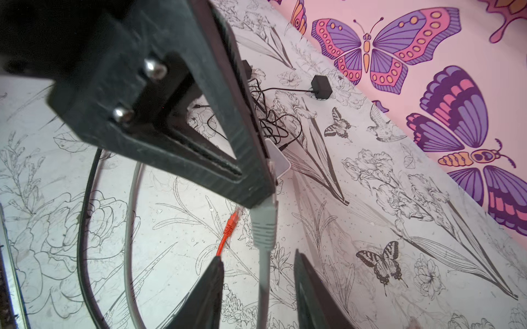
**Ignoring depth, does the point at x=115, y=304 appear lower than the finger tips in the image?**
Yep.

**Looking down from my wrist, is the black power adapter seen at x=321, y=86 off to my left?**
nope

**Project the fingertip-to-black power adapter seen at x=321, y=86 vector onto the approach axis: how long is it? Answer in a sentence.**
Only counting the approach direction, the black power adapter seen at x=321, y=86 is forward of the fingertip plane by 405 millimetres.

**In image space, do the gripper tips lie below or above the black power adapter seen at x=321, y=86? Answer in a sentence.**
The gripper tips appear below the black power adapter seen at x=321, y=86 in the picture.

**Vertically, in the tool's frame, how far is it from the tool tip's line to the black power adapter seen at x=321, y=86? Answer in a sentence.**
The tool-frame vertical offset from the gripper line to the black power adapter seen at x=321, y=86 comes out to 35 millimetres up.

